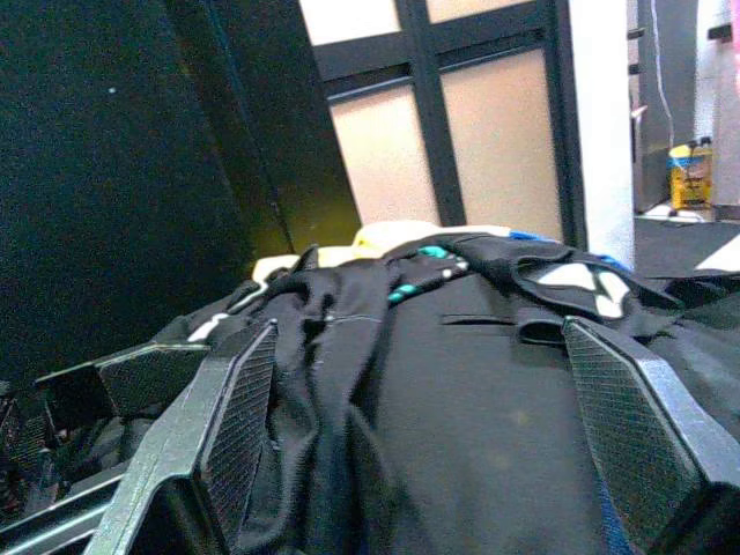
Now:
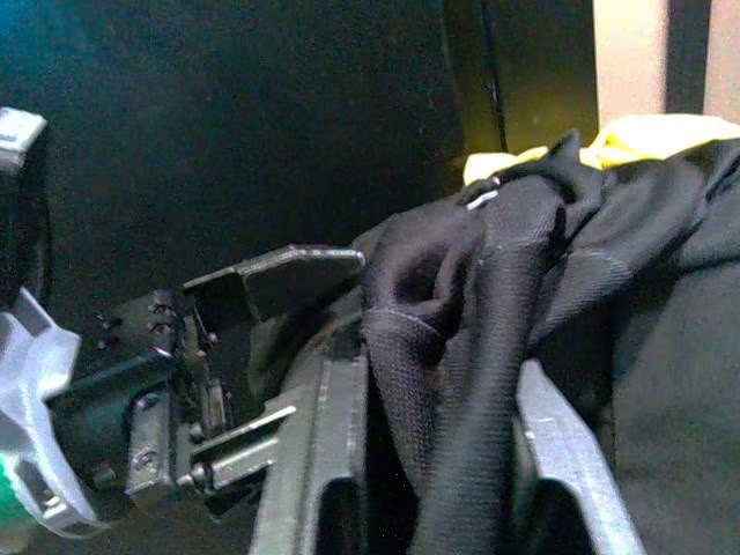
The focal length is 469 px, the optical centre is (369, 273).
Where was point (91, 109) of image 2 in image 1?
out of view
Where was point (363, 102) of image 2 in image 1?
[161, 224]
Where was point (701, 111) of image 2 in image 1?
[461, 205]
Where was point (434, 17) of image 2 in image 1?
[217, 157]
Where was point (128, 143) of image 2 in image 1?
out of view
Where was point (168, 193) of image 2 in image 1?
out of view
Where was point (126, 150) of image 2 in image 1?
out of view
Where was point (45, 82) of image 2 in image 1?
out of view
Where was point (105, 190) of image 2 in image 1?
out of view
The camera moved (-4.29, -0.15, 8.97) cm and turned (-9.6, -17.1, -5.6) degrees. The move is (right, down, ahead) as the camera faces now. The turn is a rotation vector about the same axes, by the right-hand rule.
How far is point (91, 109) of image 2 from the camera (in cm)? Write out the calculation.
In image 1: out of view, so can't triangulate
Depth ≈ 29.6 cm
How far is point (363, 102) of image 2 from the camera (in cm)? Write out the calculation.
In image 1: (161, 224)
Lens distortion: small
Without the rotation = (161, 224) rotated by (9.6, 17.1, 5.6) degrees = (318, 136)
Shift in x = 318 - 363 = -45 px
Pixels from centre = 318 - 369 = -51 px
Depth = (focal length · move right - pixels from centre · move ahead) / shift = (469 · (-4.29) - (-51) · 8.97) / (-45) = (-2012.01 - (-457.47)) / (-45) = -1554.54 / (-45) = 34.5 cm
